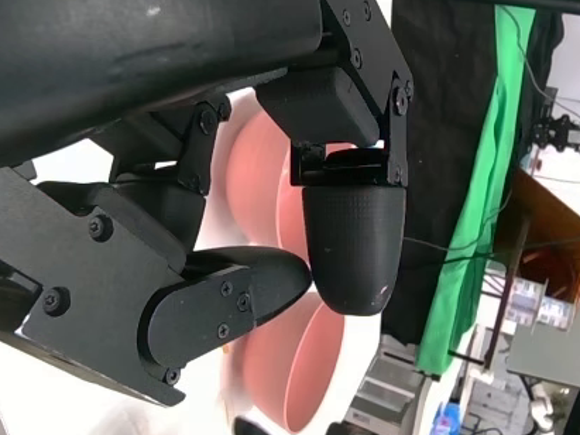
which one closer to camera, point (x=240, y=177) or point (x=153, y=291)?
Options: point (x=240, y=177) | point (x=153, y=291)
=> point (x=153, y=291)
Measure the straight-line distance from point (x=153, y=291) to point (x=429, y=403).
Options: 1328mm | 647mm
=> 1328mm
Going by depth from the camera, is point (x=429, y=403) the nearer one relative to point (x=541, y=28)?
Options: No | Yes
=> No
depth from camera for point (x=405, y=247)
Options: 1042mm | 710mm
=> 1042mm
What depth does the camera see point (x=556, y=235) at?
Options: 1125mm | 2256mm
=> 1125mm
